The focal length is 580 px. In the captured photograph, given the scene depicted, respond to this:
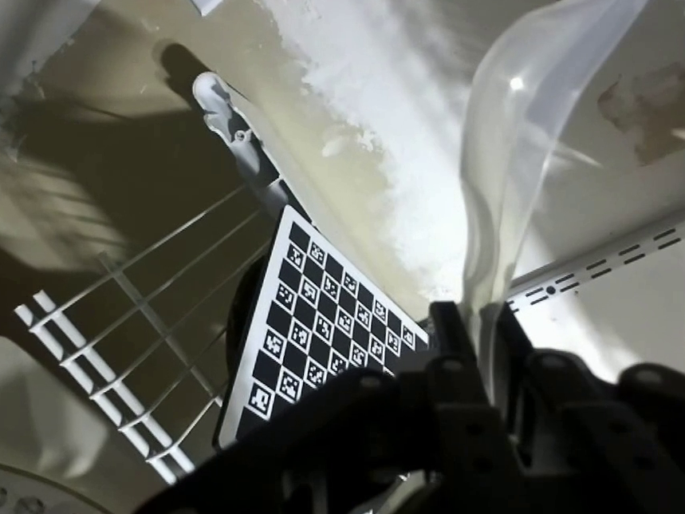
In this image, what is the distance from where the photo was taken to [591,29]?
137 millimetres

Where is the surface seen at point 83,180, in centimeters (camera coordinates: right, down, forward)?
(-29.5, -8.7, 68.3)

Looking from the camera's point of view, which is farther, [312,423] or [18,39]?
[18,39]

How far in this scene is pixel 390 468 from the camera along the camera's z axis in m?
0.122

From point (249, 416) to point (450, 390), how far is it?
0.764 feet

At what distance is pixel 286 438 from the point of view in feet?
0.334

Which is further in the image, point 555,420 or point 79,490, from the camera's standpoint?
point 79,490

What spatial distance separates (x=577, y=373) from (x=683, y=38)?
1.482ft

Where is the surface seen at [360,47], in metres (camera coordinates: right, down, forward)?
(0.016, -0.190, 0.533)

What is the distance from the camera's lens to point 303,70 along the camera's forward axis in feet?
1.825

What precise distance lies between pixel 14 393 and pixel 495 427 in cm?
49.8

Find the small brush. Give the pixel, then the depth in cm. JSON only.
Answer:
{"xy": [505, 154], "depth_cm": 14.9}

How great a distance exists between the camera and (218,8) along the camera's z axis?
55.5cm

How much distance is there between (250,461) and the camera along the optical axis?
0.317 ft

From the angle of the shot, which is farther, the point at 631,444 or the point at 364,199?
the point at 364,199

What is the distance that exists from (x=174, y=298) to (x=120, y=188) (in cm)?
14.3

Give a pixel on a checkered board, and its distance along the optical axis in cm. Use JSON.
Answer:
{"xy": [332, 330], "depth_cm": 42.4}

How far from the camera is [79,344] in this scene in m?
0.333

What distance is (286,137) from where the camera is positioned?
58.9 cm
